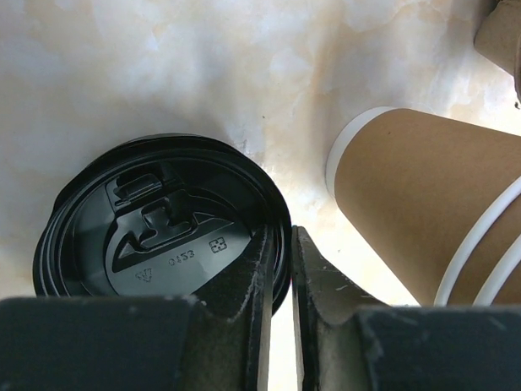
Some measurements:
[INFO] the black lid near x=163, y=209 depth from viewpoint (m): 0.127
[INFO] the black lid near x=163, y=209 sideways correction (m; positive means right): -0.041
